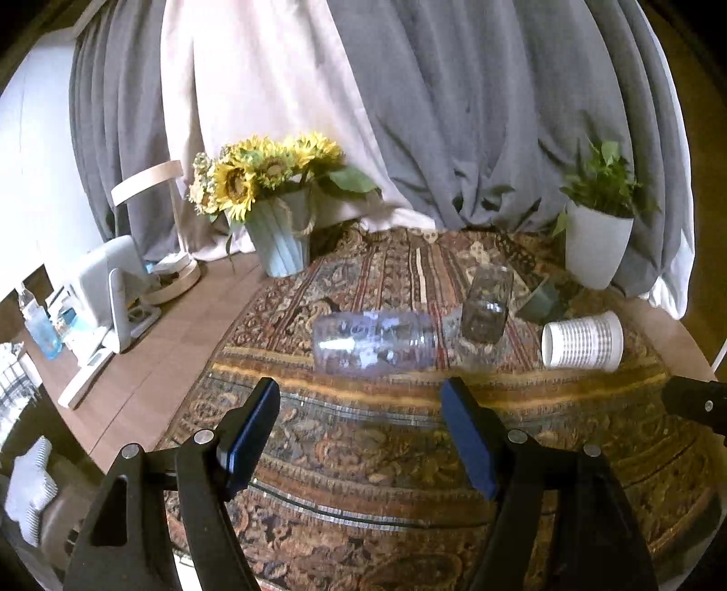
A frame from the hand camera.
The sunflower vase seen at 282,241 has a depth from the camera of 19 inches.
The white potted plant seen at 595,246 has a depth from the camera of 14 inches.
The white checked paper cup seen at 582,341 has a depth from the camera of 9 inches.
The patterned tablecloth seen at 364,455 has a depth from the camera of 9 inches.
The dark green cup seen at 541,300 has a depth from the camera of 12 inches.
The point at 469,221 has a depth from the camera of 22 inches.
